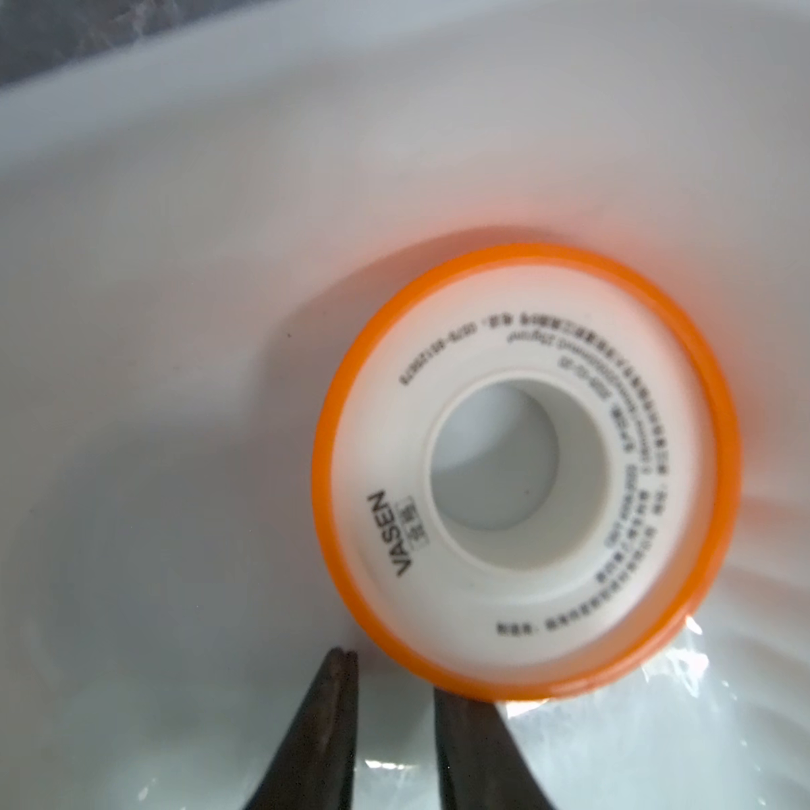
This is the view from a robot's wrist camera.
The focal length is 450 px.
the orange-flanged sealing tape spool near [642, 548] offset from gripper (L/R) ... 43 mm to the right
